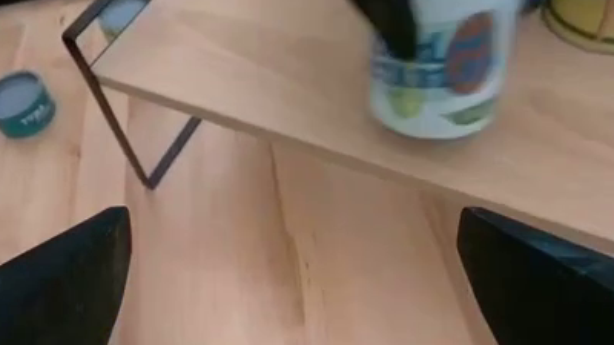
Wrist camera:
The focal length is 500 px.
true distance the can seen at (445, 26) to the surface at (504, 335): 136 mm
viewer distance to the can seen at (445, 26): 200 mm
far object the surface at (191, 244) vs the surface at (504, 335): the surface at (191, 244)
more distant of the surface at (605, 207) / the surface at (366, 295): the surface at (366, 295)
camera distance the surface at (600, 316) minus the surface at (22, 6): -520 mm
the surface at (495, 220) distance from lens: 101 mm
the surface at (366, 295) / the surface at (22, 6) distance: 556 mm
